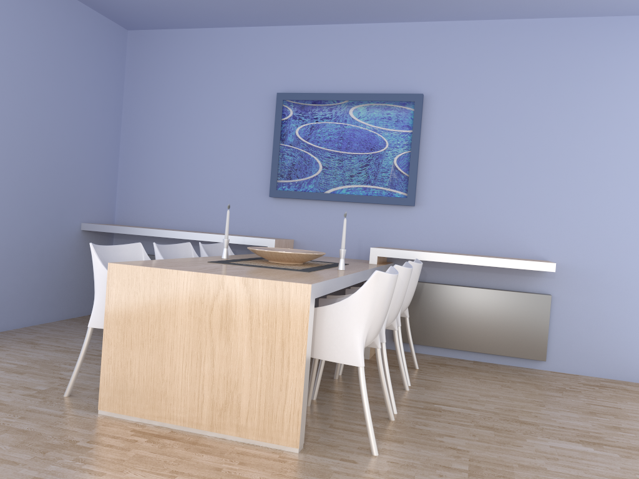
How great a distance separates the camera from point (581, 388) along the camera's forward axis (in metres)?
3.79

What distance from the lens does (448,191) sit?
4.45 meters

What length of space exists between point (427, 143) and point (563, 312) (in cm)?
167

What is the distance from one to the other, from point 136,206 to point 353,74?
236 cm

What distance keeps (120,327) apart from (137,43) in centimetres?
359

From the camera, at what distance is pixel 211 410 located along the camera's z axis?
2.45 m

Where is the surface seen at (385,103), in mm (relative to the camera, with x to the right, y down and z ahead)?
(543, -1109, 4522)

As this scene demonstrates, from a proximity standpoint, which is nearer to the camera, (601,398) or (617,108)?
(601,398)

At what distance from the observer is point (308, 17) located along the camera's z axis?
461 centimetres

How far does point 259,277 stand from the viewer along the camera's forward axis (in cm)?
246

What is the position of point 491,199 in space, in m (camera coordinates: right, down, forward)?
(1.35, -0.31, 4.36)

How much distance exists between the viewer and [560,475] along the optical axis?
232cm

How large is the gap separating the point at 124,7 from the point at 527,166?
3.58 meters

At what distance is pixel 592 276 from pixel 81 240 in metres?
4.23

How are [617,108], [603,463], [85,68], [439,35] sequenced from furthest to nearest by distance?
[85,68] > [439,35] > [617,108] > [603,463]

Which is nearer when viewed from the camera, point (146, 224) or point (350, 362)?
point (350, 362)

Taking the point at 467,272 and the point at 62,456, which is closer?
the point at 62,456

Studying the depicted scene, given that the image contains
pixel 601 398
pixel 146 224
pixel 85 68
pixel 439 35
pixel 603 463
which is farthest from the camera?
pixel 146 224

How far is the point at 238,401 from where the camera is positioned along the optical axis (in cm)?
241

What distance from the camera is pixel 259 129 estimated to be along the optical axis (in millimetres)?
4899

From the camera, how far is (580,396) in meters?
3.56

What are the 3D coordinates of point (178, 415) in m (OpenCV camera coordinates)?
(-0.64, 0.79, 2.50)

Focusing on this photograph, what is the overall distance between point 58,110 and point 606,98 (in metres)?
4.28
